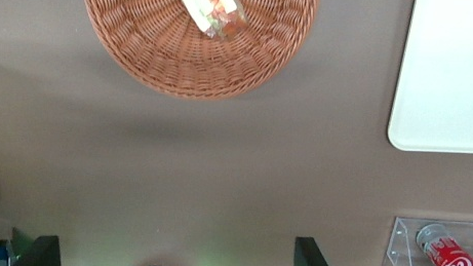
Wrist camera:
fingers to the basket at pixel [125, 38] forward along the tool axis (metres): 0.392
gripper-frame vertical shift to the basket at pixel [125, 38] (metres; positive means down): -0.092
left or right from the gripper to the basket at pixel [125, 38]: left
